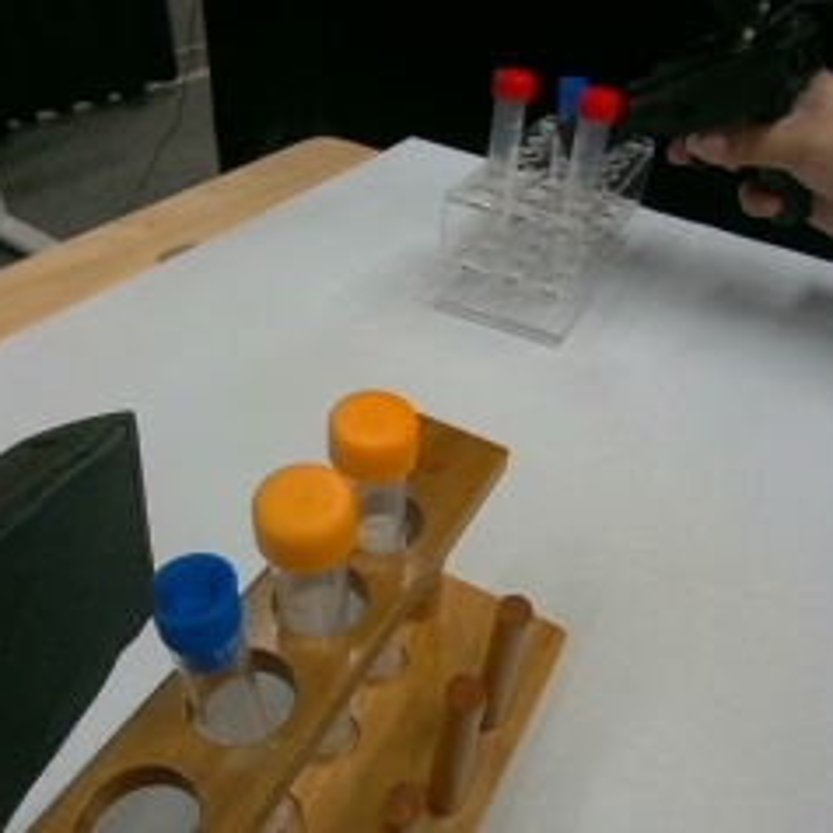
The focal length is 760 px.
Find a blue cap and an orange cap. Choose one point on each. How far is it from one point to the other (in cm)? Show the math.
Blue cap: at (197, 603), depth ≈ 13.6 cm
Orange cap: at (302, 498), depth ≈ 15.4 cm
Gap across the image ≈ 2.3 cm
Depth gap = 15.4 − 13.6 = 1.8 cm
Distance = √(gap across the image² + depth gap²) = √(2.3² + 1.8²) = 2.9 cm
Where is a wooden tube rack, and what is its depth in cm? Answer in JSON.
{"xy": [330, 659], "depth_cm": 17.1}
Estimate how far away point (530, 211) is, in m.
0.407
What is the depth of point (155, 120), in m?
2.312
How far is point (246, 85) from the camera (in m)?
1.456
